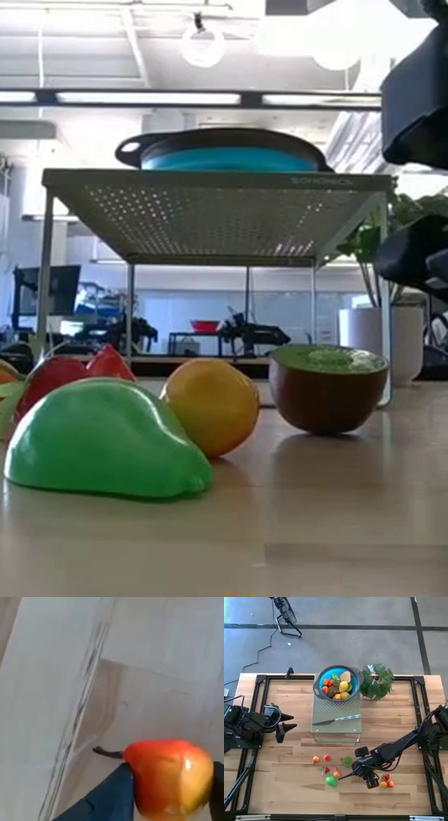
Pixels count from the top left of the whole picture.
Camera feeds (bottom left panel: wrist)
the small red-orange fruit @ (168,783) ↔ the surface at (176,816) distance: 0.01m
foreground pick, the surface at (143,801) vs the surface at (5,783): the surface at (143,801)
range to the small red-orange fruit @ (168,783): 0.09m
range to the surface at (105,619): 0.13m
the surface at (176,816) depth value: 0.09m
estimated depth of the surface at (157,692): 0.12m
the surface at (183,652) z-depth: 0.12m
